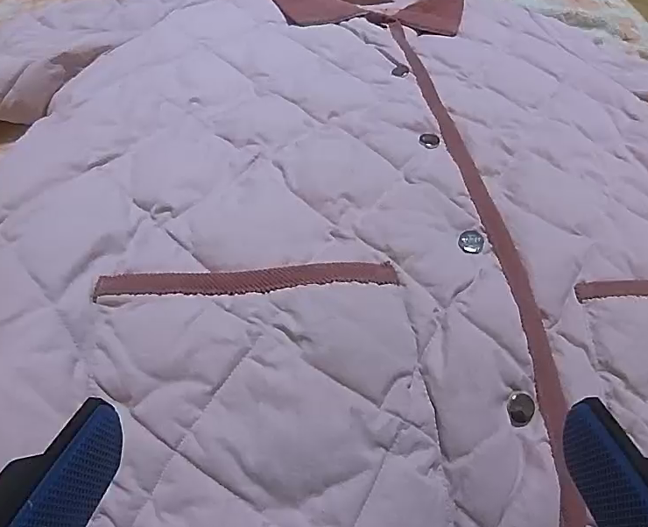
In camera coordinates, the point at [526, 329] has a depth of 24.4 cm.
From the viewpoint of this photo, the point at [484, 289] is 25.5 cm away.
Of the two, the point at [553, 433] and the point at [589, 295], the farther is the point at [589, 295].
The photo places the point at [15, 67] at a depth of 33.8 cm.
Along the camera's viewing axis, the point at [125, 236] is 25.0 cm out.
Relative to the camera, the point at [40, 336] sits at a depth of 21.2 cm.
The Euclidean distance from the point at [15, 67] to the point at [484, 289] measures 35.9 cm.
